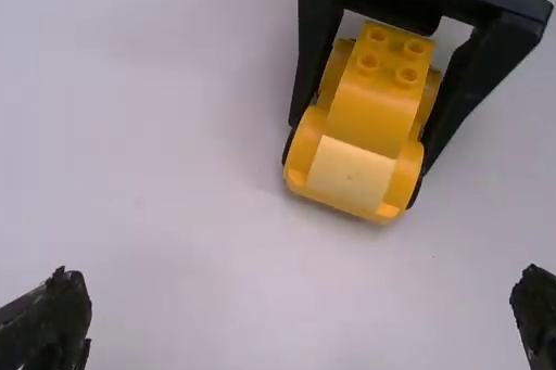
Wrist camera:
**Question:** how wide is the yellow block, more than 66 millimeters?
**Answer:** no

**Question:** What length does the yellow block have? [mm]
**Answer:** 81 millimeters

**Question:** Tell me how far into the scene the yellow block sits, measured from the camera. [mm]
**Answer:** 172 millimeters

